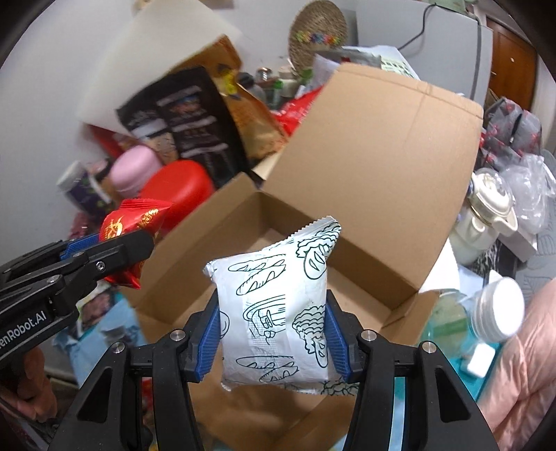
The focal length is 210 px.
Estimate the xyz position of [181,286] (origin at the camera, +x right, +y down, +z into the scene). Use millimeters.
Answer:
(-125, 67, 268)

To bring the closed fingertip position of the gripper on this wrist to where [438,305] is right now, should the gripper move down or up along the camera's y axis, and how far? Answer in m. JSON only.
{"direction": "down", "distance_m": 0.029}

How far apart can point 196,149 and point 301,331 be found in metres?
0.323

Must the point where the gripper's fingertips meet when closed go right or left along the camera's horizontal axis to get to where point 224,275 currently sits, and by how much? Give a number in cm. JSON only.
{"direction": "left", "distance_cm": 2.5}

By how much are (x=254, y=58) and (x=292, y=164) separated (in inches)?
17.09

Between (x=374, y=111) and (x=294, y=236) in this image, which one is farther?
(x=374, y=111)

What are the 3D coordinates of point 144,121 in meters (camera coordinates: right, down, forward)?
(-0.217, -0.195, 0.274)

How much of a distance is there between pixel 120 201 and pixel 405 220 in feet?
1.495

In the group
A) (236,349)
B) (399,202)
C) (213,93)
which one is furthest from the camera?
(213,93)

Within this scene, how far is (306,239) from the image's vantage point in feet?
0.338

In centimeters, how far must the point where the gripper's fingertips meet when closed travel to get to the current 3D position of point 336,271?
18.1

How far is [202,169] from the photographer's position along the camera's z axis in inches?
9.77

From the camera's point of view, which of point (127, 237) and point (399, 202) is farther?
point (399, 202)

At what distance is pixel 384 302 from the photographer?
0.811ft

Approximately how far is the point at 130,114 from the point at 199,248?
0.894ft

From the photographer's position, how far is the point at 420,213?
0.179 meters

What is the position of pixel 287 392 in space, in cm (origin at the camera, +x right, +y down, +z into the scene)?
(1.8, 19.3, 21.3)

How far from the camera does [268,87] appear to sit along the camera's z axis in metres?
0.462

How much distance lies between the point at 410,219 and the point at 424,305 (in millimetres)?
87

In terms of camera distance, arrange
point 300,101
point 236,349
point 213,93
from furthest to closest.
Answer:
point 300,101, point 213,93, point 236,349

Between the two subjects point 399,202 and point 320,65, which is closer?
point 399,202

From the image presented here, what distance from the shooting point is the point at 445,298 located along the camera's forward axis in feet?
0.480

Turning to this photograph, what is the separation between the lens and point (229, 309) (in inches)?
3.68

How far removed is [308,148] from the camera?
0.824 feet

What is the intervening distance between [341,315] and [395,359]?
3.2 cm

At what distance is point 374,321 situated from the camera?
0.794ft

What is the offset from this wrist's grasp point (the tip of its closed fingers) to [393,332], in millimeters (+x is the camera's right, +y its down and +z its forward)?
(117, 58, 41)
